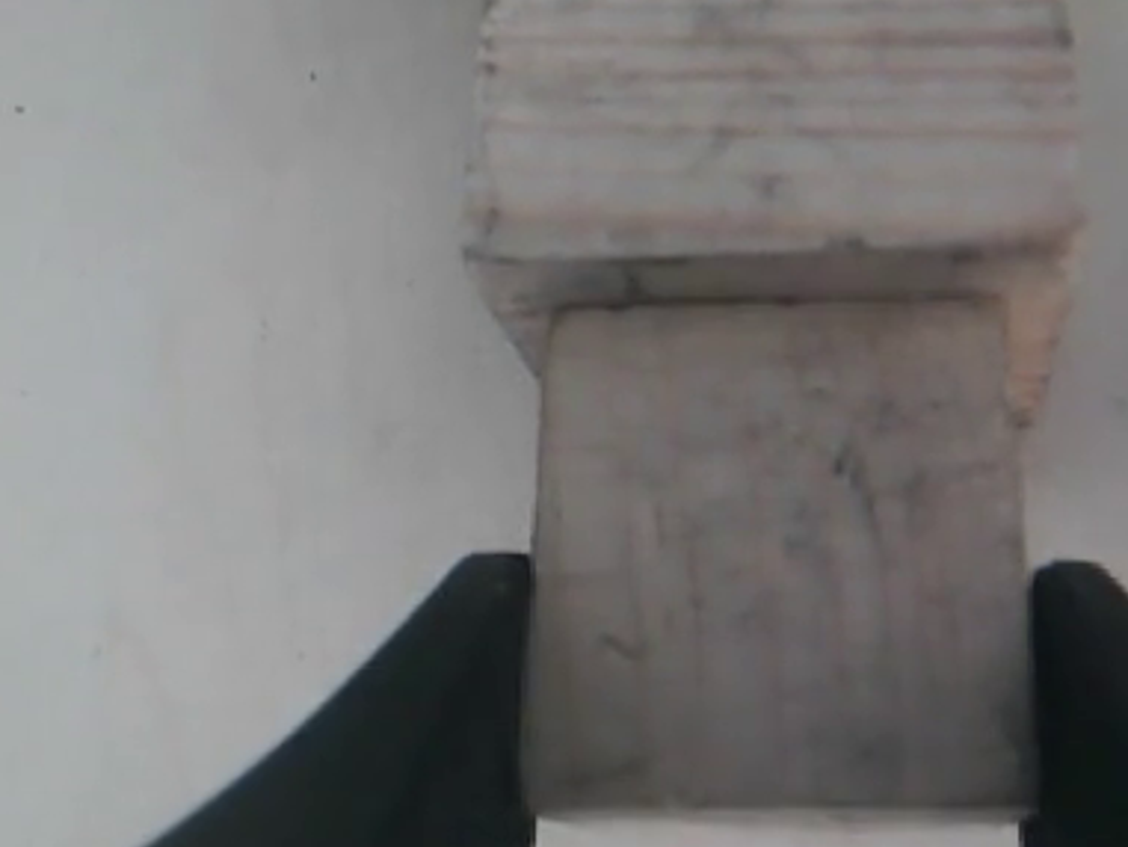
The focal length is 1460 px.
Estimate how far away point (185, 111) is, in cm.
18.4
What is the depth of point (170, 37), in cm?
18.9
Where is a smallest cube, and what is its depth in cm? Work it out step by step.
Position in the image: (780, 540)
Edges: (778, 306), (778, 809)
Span in the image = 809 - 306 = 503 px
Actual span ≈ 3.9 cm
Depth = focal length · actual span / span in the image = 1460 · 3.9 / 503 = 11.3 cm
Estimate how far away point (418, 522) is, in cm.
15.9
